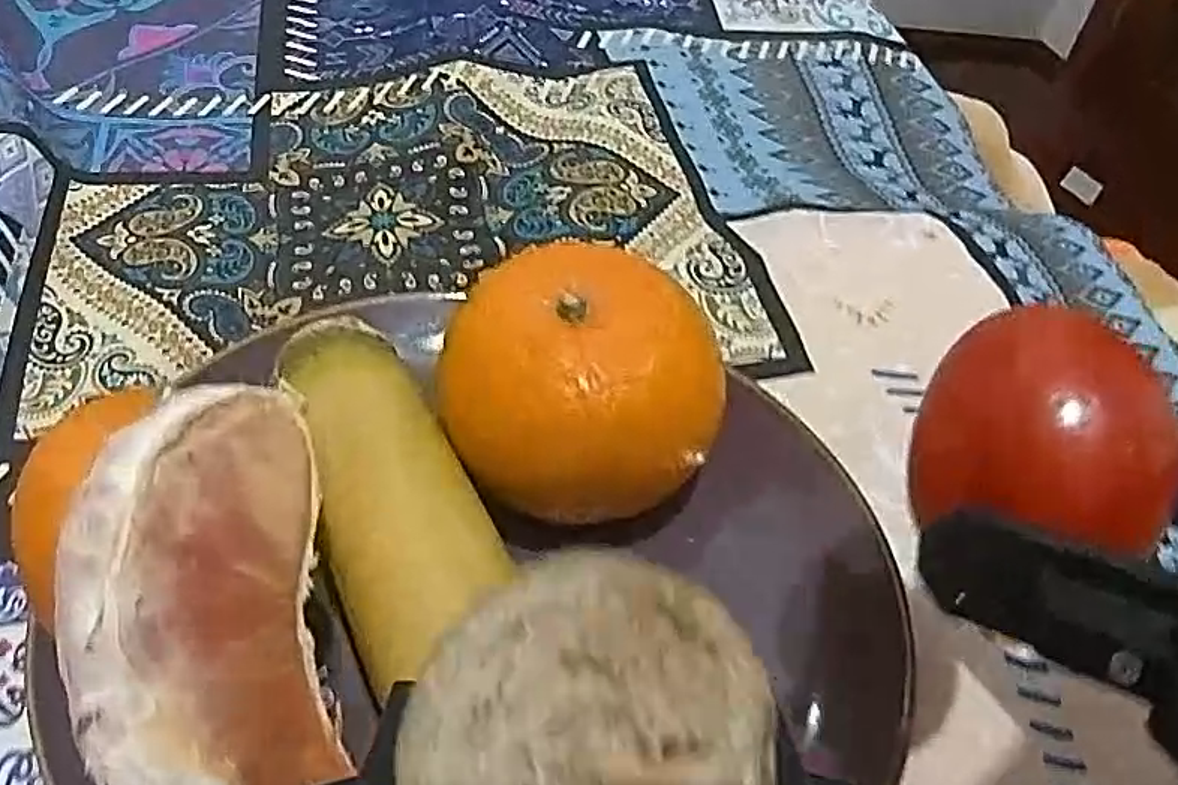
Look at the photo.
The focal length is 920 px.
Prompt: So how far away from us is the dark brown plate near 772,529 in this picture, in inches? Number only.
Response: 8.9

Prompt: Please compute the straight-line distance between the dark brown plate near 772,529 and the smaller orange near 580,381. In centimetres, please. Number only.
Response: 6.6

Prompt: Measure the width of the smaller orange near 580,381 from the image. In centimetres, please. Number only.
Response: 6.4

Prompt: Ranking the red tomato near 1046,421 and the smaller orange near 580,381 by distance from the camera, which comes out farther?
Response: smaller orange

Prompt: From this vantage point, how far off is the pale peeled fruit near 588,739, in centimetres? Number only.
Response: 9.2

